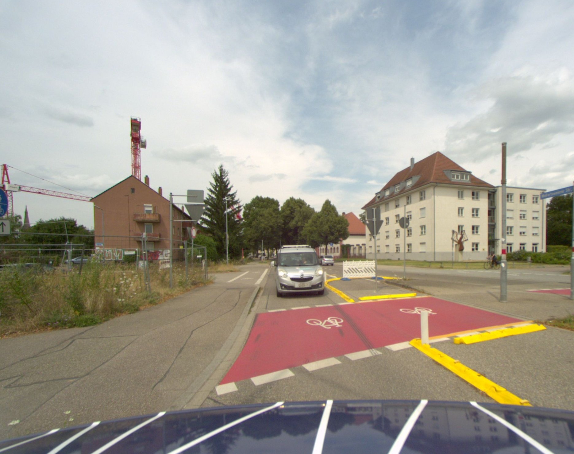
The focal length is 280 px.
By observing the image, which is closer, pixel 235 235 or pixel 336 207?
pixel 336 207

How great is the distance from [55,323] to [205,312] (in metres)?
2.96

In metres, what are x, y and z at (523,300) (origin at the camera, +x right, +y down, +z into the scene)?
(7.19, 2.20, 7.26)

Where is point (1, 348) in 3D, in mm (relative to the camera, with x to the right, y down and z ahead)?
(-4887, 2168, 5510)

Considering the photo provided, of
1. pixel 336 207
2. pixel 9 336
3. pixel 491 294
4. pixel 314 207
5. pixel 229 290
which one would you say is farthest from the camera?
pixel 314 207

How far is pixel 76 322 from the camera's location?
653cm

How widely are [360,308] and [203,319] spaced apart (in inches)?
165

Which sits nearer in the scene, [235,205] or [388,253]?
[388,253]

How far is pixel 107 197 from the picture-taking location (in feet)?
145

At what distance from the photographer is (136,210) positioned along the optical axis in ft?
147

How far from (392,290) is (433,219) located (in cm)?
3365

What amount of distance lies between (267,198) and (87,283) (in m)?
75.9

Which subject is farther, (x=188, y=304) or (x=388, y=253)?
(x=388, y=253)

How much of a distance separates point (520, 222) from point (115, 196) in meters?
62.3

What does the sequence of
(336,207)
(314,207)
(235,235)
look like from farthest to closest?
(314,207), (235,235), (336,207)

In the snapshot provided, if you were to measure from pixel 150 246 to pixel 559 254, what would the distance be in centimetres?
5687

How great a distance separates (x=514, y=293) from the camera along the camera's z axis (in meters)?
8.75

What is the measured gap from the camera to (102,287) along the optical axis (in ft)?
26.4

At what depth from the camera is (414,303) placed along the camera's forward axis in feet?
25.5

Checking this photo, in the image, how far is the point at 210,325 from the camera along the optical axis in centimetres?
676

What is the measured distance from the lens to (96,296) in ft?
24.2

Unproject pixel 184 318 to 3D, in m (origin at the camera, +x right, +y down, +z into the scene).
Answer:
(-2.56, 2.37, 7.45)

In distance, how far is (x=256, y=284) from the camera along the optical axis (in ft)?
52.5
